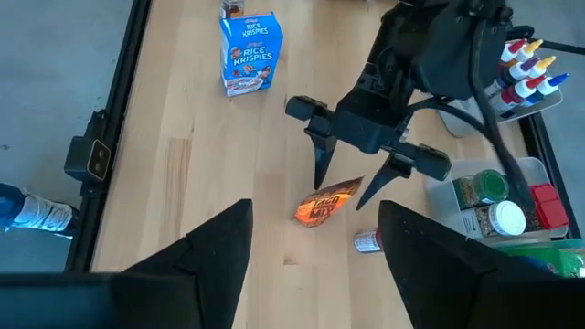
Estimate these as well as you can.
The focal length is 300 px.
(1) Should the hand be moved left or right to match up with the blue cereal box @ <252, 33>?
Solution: left
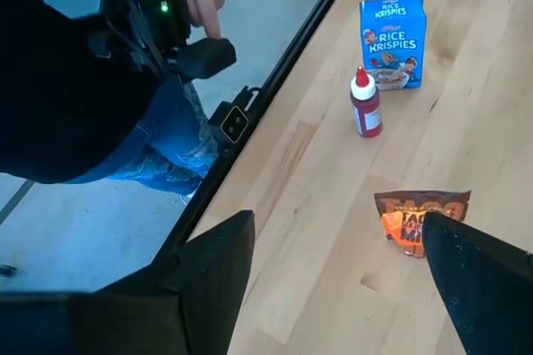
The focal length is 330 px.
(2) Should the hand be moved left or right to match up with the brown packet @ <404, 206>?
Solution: right
